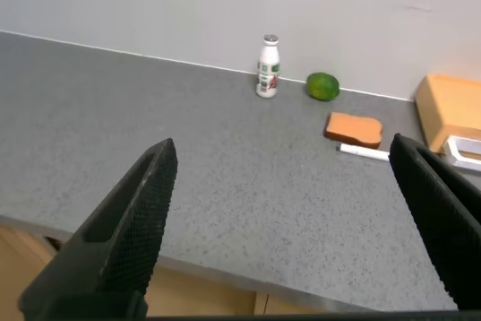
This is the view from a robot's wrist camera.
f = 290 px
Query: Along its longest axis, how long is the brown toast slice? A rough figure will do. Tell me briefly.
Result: The estimate for the length of the brown toast slice is 11 cm.
